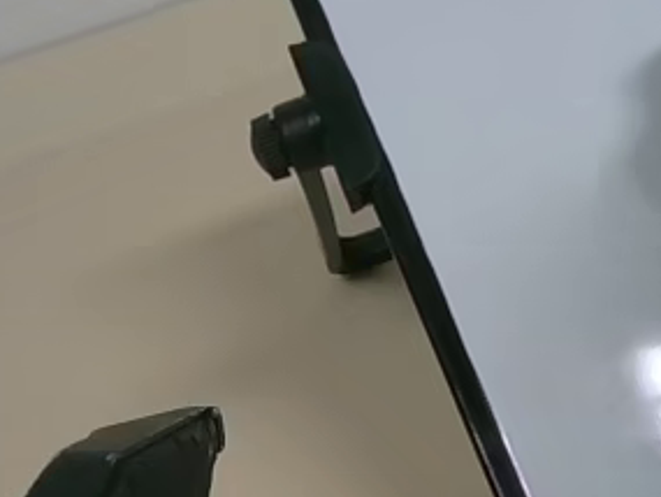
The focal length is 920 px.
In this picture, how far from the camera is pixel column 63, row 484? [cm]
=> I'd say 7.6 cm.
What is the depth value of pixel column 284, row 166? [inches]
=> 6.8 in.
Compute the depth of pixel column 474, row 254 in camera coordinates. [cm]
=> Looks like 15.9 cm.
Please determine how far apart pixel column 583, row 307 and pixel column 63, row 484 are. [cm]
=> 10.1 cm or so.
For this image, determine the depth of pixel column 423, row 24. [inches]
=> About 7.0 in.
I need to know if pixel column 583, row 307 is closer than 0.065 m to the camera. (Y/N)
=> N
